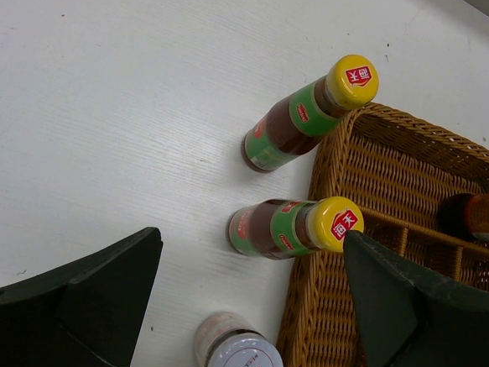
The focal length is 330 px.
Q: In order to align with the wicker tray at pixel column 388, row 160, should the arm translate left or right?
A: right
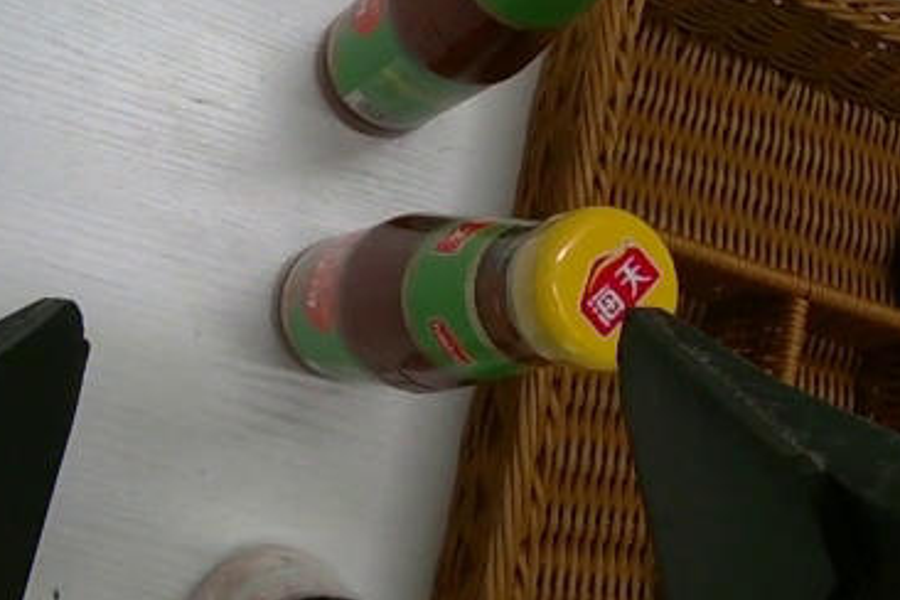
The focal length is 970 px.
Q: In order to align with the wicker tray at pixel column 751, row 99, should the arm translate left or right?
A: right
